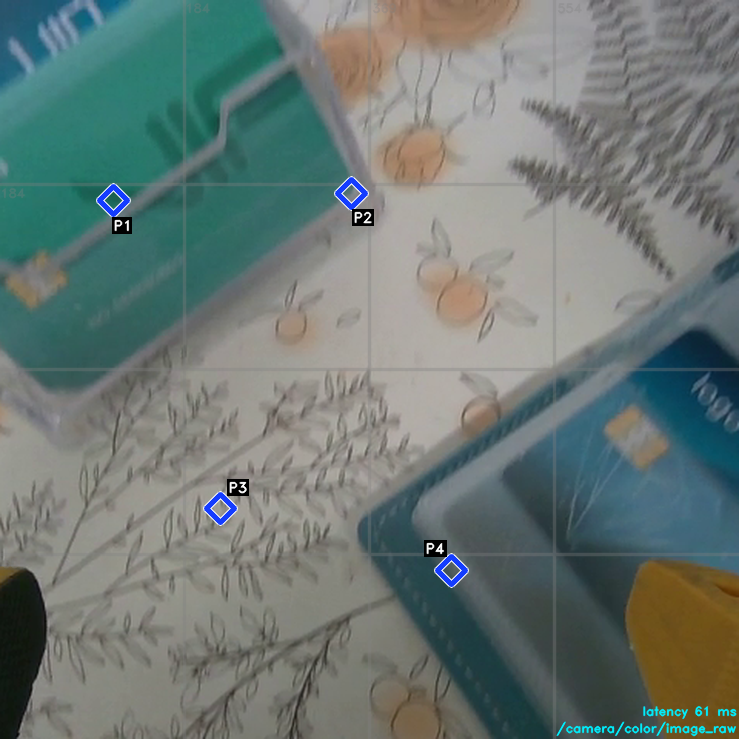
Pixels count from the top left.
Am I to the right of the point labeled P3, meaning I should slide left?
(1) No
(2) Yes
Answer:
(2) Yes
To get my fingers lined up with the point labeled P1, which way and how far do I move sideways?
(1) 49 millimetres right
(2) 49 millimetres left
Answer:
(2) 49 millimetres left
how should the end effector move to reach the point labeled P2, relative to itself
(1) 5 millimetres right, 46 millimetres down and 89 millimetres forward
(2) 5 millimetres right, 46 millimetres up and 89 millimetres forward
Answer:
(2) 5 millimetres right, 46 millimetres up and 89 millimetres forward
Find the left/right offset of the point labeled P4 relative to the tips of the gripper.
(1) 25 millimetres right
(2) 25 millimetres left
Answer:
(1) 25 millimetres right
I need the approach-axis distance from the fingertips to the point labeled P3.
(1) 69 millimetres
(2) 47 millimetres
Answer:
(2) 47 millimetres
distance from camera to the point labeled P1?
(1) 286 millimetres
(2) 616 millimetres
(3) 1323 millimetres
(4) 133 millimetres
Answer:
(4) 133 millimetres
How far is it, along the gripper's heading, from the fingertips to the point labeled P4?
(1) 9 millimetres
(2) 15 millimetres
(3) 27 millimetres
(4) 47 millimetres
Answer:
(3) 27 millimetres
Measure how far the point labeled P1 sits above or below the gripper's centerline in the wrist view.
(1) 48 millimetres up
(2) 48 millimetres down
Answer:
(1) 48 millimetres up
